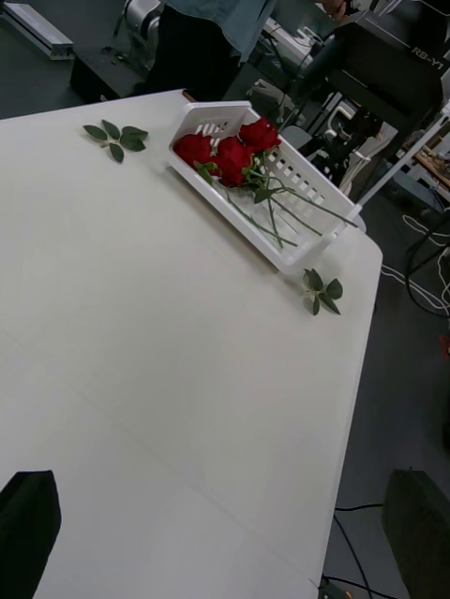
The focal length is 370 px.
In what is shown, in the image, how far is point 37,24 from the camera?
2155mm

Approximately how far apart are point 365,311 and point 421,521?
29.99 inches

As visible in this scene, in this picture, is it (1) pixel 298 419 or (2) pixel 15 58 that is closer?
(1) pixel 298 419

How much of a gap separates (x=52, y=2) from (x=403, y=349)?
3439 millimetres

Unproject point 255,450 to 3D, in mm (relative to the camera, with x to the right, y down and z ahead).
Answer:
(40, 188, 456)

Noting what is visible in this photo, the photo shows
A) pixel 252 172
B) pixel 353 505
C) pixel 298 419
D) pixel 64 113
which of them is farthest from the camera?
pixel 353 505

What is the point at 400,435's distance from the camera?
1835 millimetres

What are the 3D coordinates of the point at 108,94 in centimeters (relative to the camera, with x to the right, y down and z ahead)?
(-63.5, -114.3, 201.8)

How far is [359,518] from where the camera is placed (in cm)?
147.6

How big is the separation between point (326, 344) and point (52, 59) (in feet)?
8.14

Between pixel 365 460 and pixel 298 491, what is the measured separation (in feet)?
4.49

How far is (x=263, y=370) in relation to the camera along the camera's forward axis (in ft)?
1.78

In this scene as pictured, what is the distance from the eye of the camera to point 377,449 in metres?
1.70

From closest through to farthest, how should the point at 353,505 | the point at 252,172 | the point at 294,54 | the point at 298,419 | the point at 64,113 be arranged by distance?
the point at 298,419 → the point at 64,113 → the point at 252,172 → the point at 353,505 → the point at 294,54

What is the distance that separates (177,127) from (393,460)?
1.73 m

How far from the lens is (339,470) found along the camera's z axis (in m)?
0.51

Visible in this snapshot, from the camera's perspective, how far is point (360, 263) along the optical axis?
0.93 meters

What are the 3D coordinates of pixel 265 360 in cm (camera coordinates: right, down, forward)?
(6.5, 9.3, 55.7)

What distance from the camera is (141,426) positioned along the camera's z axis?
40.2 centimetres

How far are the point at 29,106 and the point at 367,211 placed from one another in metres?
2.83

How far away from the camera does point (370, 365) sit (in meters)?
2.05

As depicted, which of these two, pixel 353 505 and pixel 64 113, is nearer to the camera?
pixel 64 113

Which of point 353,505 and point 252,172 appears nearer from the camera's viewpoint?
point 252,172
